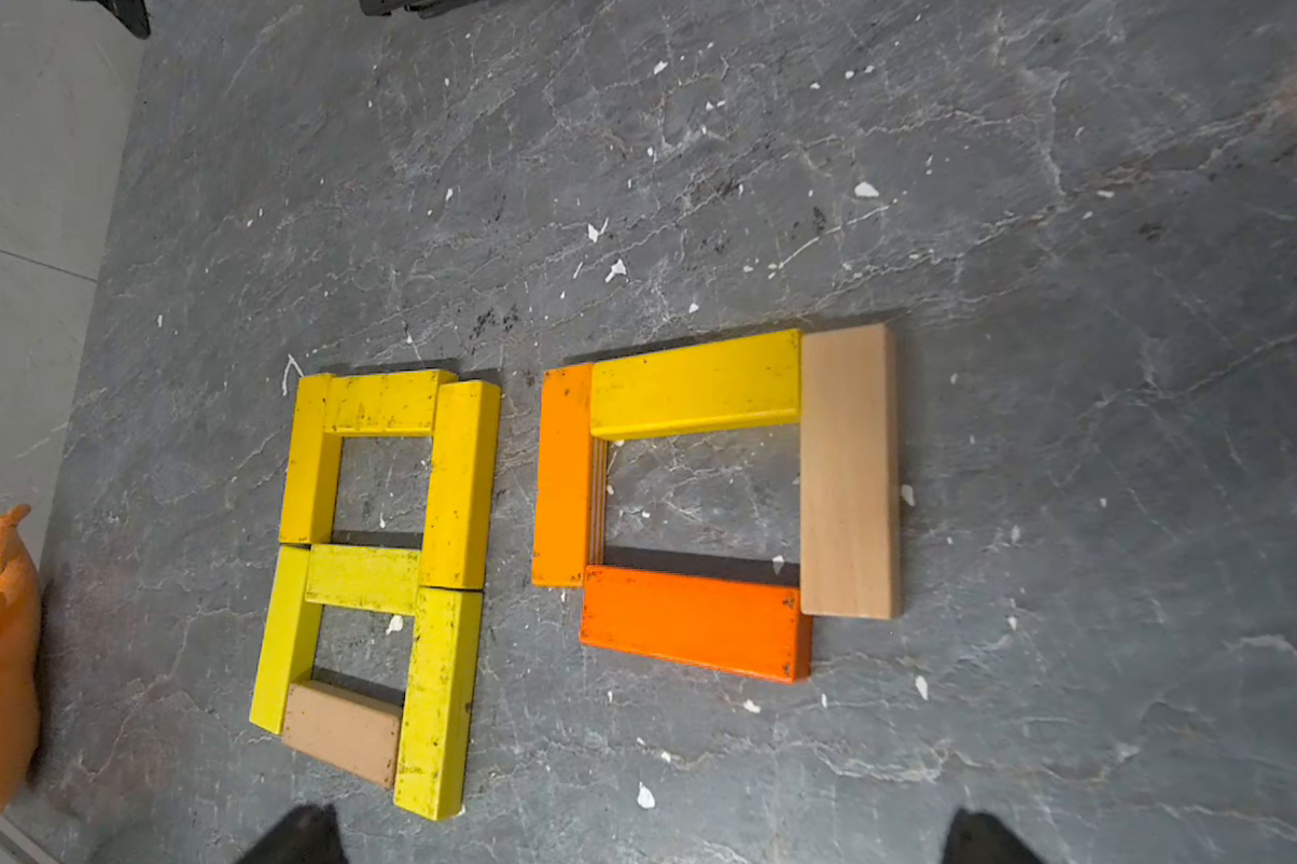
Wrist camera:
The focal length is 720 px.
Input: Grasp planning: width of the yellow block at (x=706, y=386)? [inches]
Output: 1.2 in
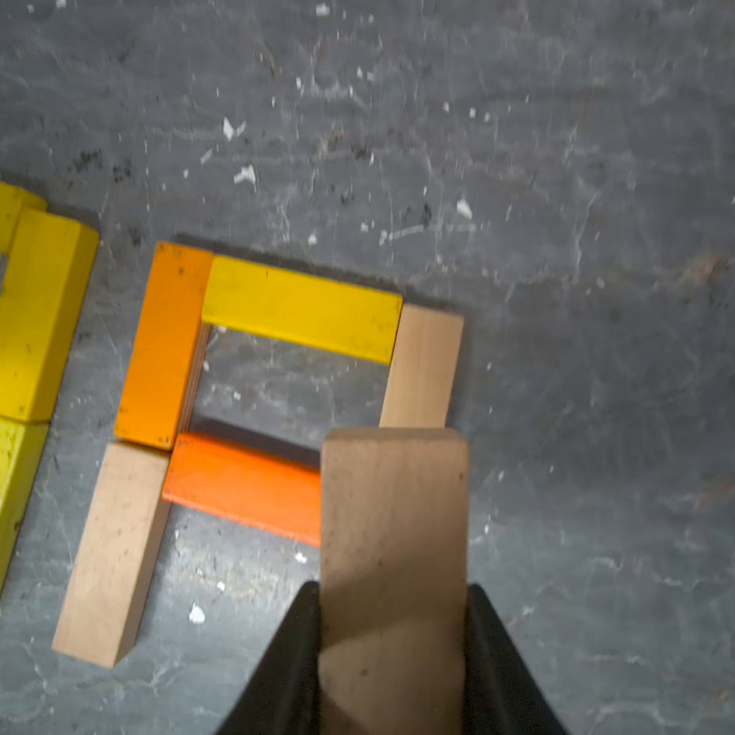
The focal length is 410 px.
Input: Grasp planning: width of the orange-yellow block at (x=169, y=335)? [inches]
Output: 1.2 in
